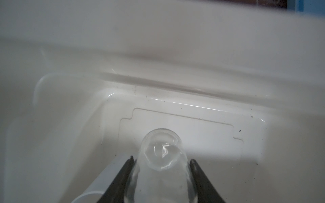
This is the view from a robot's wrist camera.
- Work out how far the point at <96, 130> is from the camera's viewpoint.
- approximately 0.207 m
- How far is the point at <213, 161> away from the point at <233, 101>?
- approximately 0.100 m
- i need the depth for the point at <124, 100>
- approximately 0.199 m
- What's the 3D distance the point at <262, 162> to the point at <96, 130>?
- approximately 0.293 m
